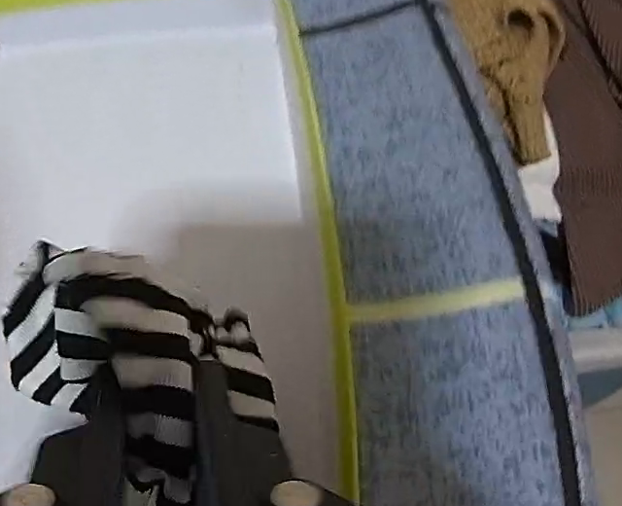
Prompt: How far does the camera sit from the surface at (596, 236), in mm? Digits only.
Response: 560

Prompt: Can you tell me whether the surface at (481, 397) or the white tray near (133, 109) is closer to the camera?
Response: surface at (481, 397)

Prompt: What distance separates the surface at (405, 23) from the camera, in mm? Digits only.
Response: 272

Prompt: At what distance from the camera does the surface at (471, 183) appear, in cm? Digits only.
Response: 21.4

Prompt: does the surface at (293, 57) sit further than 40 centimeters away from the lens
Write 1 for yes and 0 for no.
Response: 0

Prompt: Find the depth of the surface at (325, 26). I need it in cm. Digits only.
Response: 27.9

